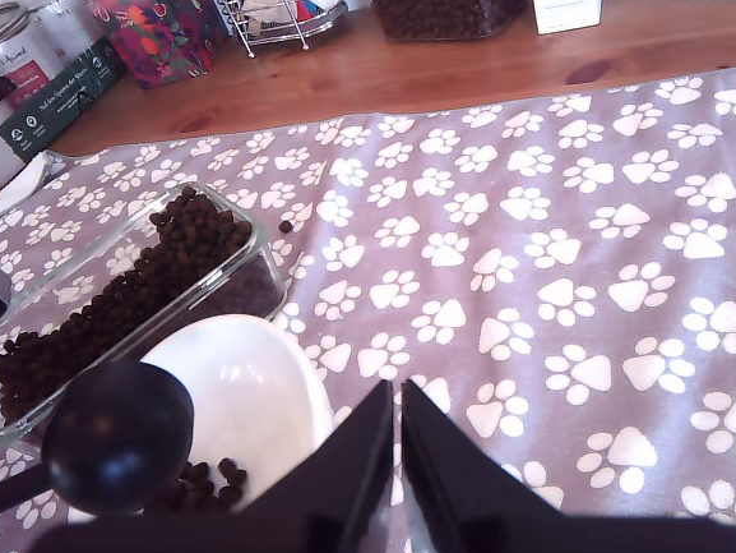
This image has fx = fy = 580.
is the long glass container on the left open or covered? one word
Open
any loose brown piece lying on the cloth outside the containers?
Yes, near the glass container.
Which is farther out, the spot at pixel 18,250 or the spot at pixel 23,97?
the spot at pixel 23,97
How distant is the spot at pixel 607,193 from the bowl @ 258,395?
247 mm
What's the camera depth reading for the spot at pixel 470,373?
302 mm
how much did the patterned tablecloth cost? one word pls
Unknown
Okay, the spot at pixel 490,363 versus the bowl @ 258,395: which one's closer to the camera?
the bowl @ 258,395
